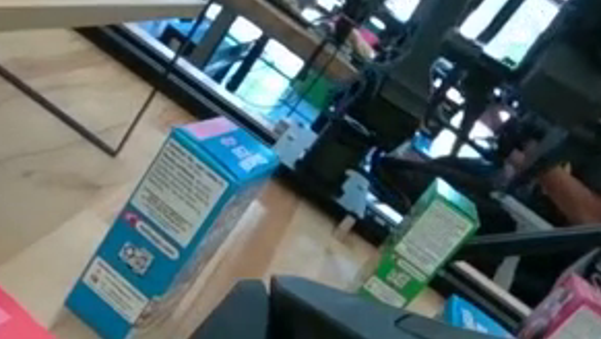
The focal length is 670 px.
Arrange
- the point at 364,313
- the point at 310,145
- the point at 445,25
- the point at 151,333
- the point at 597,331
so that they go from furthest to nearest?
the point at 310,145 > the point at 445,25 > the point at 597,331 > the point at 151,333 > the point at 364,313

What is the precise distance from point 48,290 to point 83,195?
12.0cm

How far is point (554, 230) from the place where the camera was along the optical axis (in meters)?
0.76

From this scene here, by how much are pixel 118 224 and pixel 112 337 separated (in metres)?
0.06

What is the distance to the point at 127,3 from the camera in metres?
0.35

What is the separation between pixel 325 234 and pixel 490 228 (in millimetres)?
191

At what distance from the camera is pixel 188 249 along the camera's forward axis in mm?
326

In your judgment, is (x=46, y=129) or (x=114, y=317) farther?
(x=46, y=129)

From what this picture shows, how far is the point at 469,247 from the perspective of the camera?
0.77 metres

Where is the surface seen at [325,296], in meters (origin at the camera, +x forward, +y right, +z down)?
(0.092, 0.003, 0.017)

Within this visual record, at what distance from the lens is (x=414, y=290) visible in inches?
23.50

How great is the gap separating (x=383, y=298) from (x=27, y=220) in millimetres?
330

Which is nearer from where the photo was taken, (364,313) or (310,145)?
(364,313)

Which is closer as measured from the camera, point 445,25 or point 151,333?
point 151,333

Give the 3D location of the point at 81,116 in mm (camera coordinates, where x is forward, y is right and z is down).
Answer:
(572, -194, -47)

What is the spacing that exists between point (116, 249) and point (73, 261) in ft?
0.24

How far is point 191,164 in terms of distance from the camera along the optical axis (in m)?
0.32

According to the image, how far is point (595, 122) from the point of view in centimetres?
55.8

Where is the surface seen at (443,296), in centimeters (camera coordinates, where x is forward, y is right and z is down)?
(77.6, 15.6, 14.3)

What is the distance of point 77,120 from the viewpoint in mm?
560

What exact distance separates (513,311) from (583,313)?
23.8 centimetres

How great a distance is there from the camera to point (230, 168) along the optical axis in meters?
0.32

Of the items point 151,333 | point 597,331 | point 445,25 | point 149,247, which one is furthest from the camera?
point 445,25
